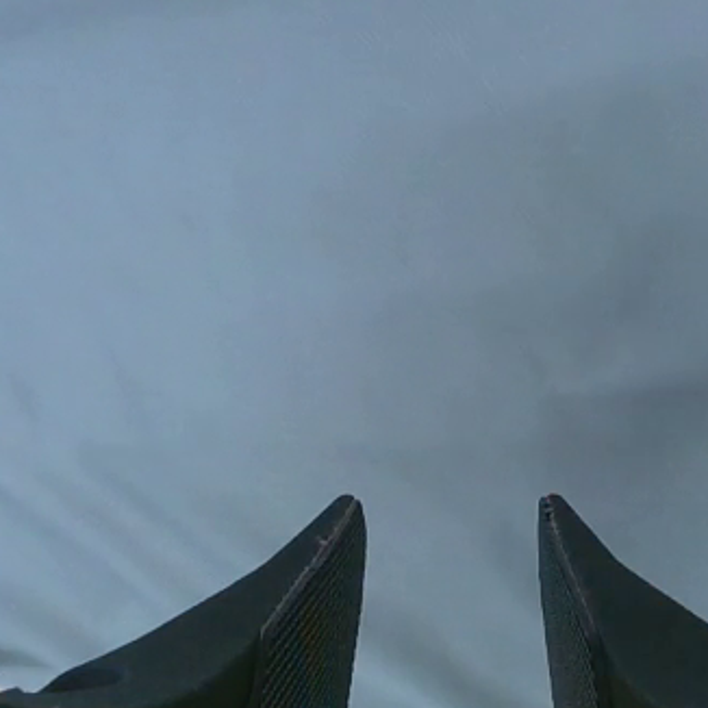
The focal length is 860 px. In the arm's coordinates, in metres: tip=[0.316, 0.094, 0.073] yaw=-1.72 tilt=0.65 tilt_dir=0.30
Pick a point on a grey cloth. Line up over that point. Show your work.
Grey cloth: at (222, 203)
Where the gripper would land: (535, 414)
Error right in the picture: about -0.080 m
Error up in the picture: about 0.049 m
Picture right, in the arm's axes = (cos(yaw), sin(yaw)) = (cos(-1.72), sin(-1.72)) = (-0.149, -0.989)
Picture up, in the arm's axes = (-sin(yaw), cos(yaw)) = (0.989, -0.149)
Move = error right * picture right + error up * picture up = -0.080 * (-0.149, -0.989) + 0.049 * (0.989, -0.149) = (0.060, 0.072) m
Target = tip + move = (0.316, 0.094) + (0.060, 0.072) = (0.376, 0.166) m
Length of the move = sqrt(0.060^2 + 0.072^2) = 0.094 m
Lined up before the move (within 0.02 m)? 0.094 >= 0.02, so no
